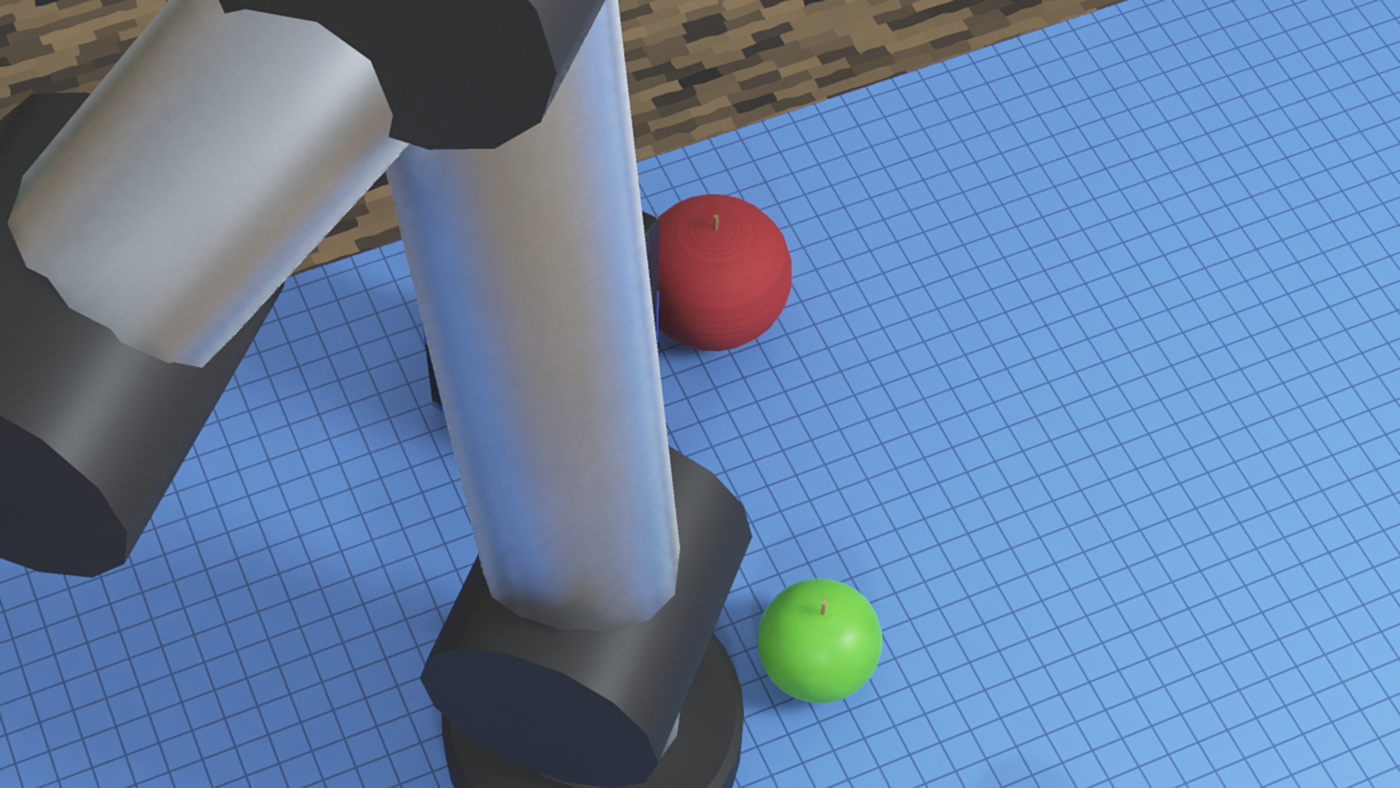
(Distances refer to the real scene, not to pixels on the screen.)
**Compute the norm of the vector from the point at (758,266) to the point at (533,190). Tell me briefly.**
It comes to 0.49 m.

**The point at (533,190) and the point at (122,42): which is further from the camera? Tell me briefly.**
The point at (122,42) is farther.

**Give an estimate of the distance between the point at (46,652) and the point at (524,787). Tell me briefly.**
Just about 0.25 m.

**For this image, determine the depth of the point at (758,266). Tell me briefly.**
The depth is 1.26 m.

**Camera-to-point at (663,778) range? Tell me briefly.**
Its depth is about 1.13 m.

